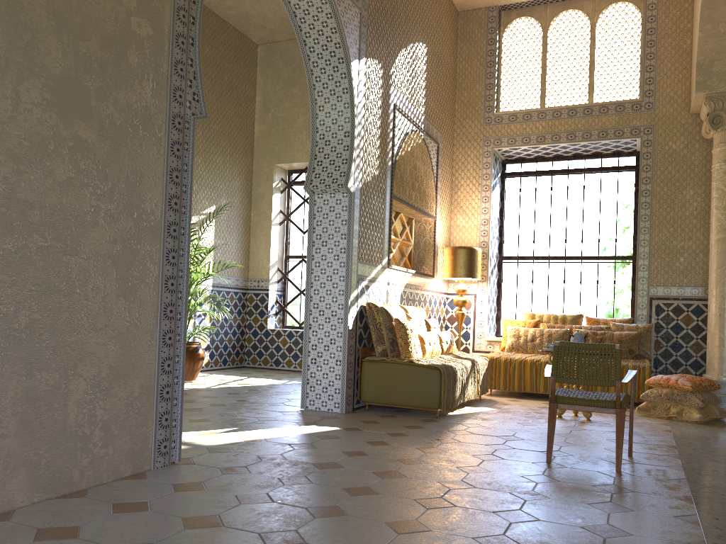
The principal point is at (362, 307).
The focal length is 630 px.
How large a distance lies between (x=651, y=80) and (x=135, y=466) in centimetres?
1142

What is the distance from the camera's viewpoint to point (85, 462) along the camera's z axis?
4.69 meters

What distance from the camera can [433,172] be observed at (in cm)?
1216

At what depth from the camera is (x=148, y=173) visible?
17.1 feet

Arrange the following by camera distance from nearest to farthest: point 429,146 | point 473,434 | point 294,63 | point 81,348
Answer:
point 81,348 → point 473,434 → point 429,146 → point 294,63

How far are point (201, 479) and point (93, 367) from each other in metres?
1.24

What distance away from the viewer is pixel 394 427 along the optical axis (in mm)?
7863

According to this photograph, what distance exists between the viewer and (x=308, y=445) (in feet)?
21.6

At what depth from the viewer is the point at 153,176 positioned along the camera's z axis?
525 cm

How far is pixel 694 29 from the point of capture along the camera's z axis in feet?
36.7

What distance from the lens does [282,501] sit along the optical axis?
4577mm

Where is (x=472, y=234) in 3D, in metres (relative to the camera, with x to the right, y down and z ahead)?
(2.30, -1.53, 13.20)

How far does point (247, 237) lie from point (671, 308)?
31.1 feet

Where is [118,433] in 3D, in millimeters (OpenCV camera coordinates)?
(-1939, 1008, 4983)

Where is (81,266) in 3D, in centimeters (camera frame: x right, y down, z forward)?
(-206, -30, 461)

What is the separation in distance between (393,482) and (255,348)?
10.4 m

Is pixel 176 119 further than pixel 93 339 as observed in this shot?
Yes

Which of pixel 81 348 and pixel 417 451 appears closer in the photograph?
pixel 81 348

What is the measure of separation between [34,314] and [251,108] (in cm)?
1212

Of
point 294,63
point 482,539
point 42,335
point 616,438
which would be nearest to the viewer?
point 482,539

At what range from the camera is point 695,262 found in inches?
453

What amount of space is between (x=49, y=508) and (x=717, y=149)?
439 inches

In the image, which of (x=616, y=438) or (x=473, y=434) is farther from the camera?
(x=473, y=434)
